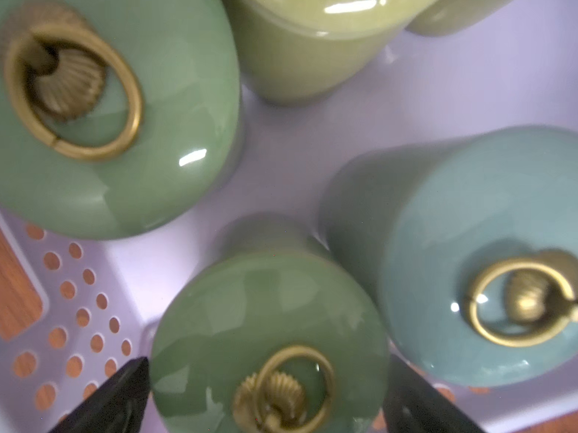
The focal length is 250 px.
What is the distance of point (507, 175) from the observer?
0.076m

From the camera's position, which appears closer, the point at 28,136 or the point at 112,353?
the point at 28,136

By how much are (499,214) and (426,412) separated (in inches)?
2.18

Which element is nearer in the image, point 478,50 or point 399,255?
point 399,255

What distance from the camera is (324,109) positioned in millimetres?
151

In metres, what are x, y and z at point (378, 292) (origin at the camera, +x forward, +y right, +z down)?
(0.084, 0.029, 0.024)

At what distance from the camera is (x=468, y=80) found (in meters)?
0.158

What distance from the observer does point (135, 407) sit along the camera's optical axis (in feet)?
0.251

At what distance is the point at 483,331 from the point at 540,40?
0.174m

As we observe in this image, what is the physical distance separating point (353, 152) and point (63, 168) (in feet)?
0.462

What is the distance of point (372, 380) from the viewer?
0.267 feet

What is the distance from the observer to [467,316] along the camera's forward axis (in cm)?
7.6

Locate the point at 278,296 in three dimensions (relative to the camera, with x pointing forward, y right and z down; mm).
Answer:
(76, -3, 23)

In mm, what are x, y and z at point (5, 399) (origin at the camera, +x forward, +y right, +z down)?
(79, -102, 62)

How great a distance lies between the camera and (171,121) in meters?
0.062

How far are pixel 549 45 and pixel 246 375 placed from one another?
0.228 m

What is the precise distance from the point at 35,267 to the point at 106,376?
6.3 centimetres

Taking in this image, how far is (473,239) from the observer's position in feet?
0.251

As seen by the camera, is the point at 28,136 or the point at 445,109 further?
the point at 445,109

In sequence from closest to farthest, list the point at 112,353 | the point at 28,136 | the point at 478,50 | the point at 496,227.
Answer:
1. the point at 28,136
2. the point at 496,227
3. the point at 112,353
4. the point at 478,50

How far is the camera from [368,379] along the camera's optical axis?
0.265 feet

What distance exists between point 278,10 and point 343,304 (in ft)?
0.259

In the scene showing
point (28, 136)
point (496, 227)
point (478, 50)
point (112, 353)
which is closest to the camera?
point (28, 136)
